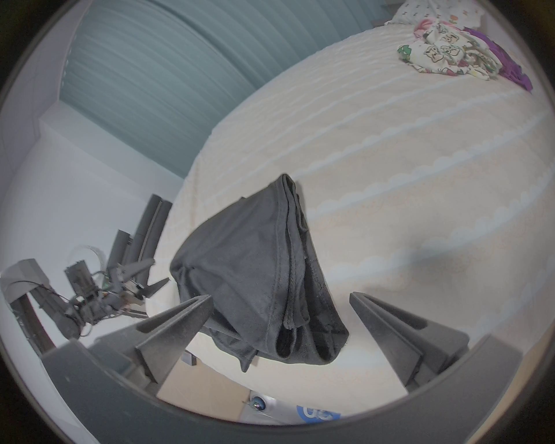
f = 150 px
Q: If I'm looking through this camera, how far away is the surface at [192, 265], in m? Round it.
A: The distance from the camera to the surface at [192, 265] is 0.25 metres.
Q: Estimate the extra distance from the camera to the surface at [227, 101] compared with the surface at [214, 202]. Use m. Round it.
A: Subtracting the depth of the surface at [214, 202] from that of the surface at [227, 101] gives 0.85 metres.
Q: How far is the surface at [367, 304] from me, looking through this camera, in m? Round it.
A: The surface at [367, 304] has a depth from the camera of 0.07 metres.
